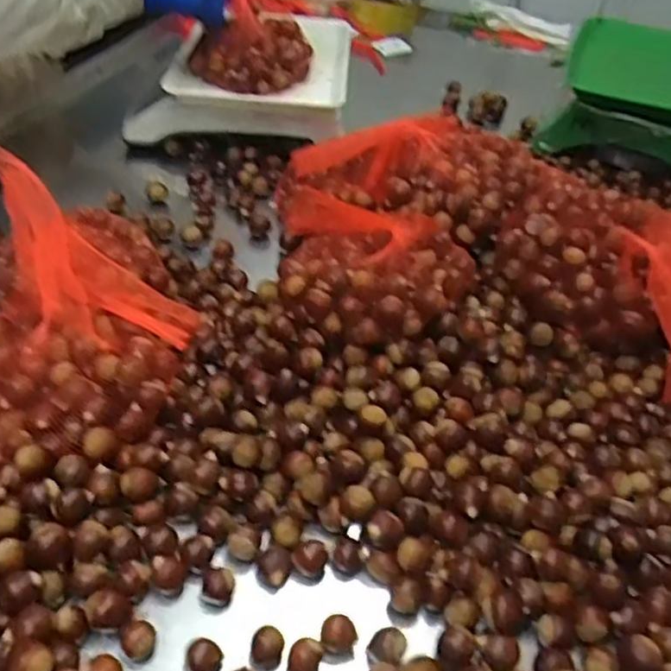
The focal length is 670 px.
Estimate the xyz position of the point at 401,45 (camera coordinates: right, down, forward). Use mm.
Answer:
(113, -506, 1180)

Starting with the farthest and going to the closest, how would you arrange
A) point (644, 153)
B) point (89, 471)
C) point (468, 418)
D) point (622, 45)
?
point (622, 45), point (644, 153), point (468, 418), point (89, 471)

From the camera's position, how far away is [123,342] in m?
0.501

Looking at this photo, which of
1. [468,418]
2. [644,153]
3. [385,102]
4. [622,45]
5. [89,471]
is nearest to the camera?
[89,471]

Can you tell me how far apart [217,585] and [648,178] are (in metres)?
0.749

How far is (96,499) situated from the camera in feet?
1.381

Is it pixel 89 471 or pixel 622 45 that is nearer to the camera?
pixel 89 471

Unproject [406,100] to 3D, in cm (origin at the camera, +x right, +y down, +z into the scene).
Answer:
(12.1, -40.6, 116.9)

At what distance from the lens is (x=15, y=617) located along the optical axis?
37.0cm

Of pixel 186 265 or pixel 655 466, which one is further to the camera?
pixel 186 265

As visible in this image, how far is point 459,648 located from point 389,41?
41.21 inches

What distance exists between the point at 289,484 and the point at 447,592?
12.4cm

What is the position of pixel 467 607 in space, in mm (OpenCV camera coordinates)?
(79, 164, 405)

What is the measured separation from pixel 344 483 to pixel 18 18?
0.527 m

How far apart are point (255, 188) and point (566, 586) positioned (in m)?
0.524

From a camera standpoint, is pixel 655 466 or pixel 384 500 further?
pixel 655 466

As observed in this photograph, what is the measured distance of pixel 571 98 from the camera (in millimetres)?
869

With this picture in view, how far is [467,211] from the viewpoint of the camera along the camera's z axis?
0.627 m

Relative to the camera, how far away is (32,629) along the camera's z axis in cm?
36.0

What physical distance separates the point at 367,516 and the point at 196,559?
0.113 metres

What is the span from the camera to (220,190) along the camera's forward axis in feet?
2.550

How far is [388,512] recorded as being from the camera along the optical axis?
435 millimetres

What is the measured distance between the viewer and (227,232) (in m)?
0.737
